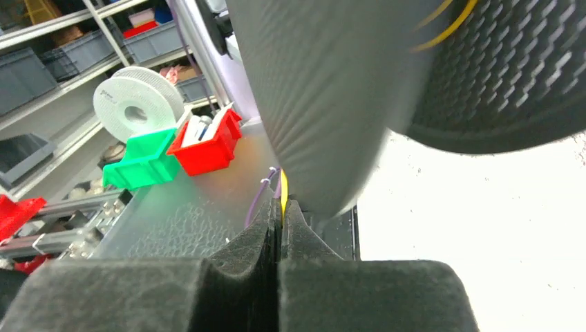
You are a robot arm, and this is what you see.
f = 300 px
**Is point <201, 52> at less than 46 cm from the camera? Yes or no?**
no

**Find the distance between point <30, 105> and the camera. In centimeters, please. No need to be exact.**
158 cm from the camera.

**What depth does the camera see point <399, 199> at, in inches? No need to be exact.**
The camera is 17 in from point <399, 199>.

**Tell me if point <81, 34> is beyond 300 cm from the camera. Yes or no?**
no

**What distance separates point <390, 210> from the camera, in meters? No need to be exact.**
Roughly 0.43 m.

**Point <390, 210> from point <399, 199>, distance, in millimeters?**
That's roughly 25 mm.

